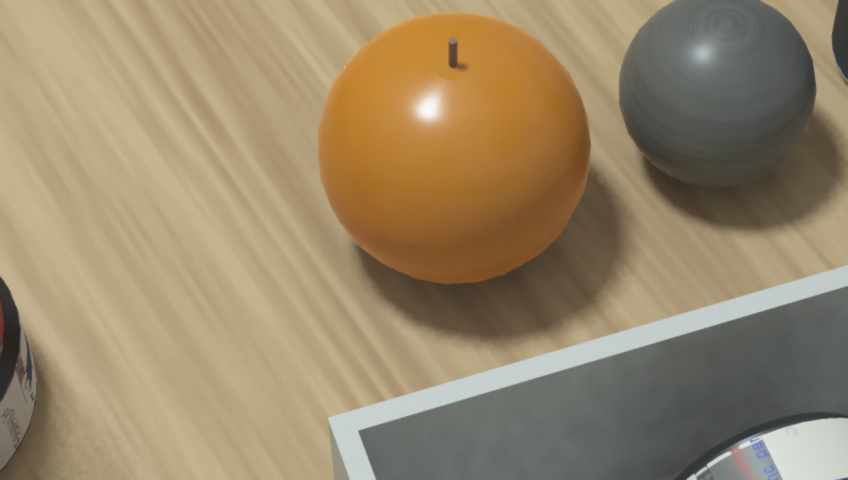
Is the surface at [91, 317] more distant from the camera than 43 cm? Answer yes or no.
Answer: Yes
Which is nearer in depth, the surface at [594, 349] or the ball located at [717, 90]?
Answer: The surface at [594, 349]
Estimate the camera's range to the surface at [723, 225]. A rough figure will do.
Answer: Around 63 cm
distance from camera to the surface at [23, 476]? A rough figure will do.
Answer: Around 59 cm
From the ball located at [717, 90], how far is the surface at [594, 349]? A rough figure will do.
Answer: Around 11 cm
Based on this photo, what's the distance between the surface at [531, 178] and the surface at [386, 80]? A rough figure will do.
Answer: Around 5 cm
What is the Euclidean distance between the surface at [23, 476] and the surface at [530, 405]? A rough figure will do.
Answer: Around 16 cm
